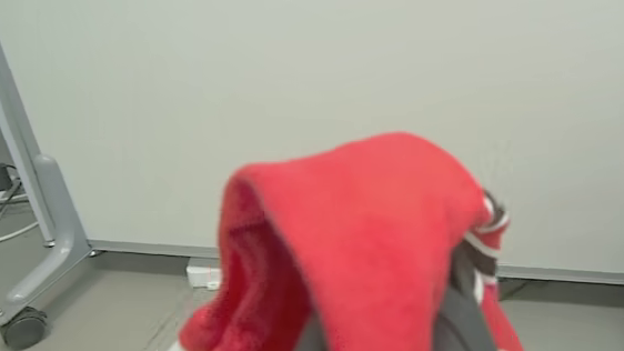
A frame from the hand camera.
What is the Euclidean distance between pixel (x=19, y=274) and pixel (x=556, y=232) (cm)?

97

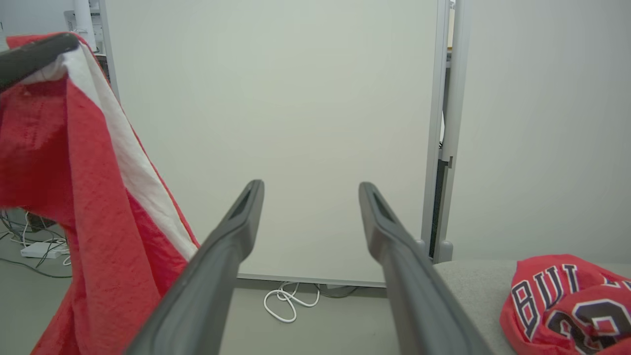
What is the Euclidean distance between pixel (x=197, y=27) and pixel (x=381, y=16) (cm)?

51

